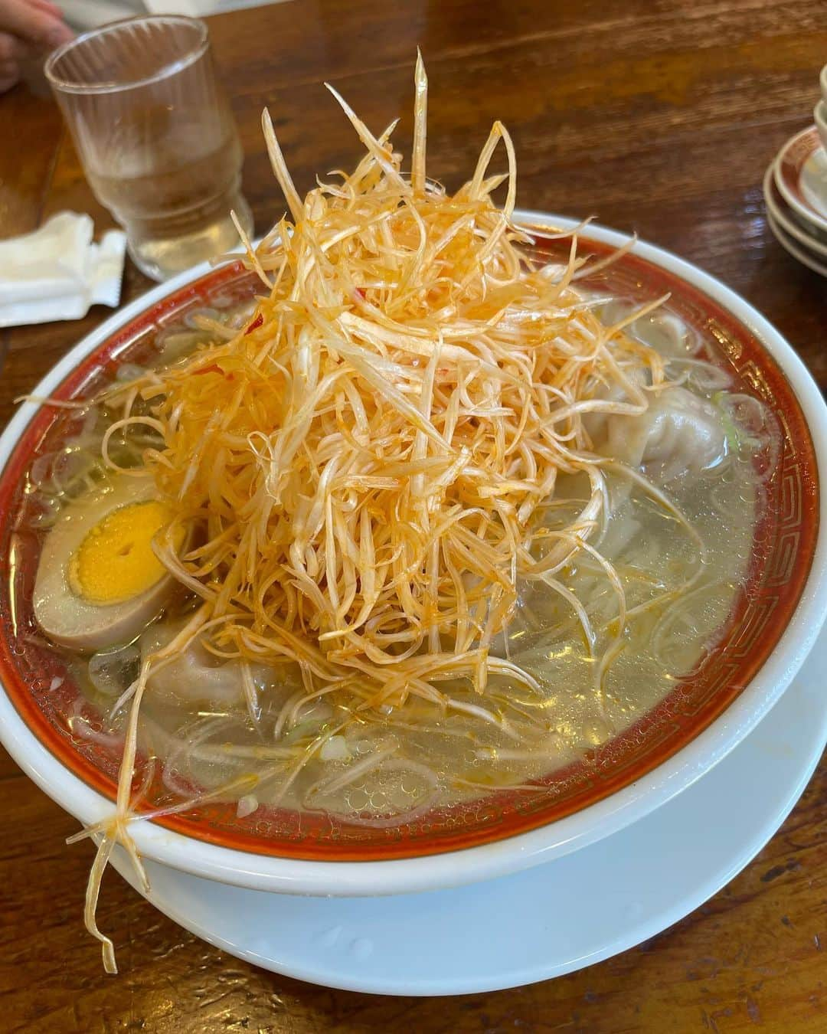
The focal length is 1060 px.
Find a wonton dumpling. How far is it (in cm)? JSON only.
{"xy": [667, 434], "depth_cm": 27.6}
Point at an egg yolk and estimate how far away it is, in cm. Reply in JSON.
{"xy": [120, 554], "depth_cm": 26.9}
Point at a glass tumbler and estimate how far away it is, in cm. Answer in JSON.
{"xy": [155, 138], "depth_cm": 38.7}
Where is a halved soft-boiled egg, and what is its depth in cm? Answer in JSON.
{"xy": [102, 567], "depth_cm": 26.7}
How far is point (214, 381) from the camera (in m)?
0.267
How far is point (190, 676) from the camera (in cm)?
24.8
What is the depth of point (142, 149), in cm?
38.7
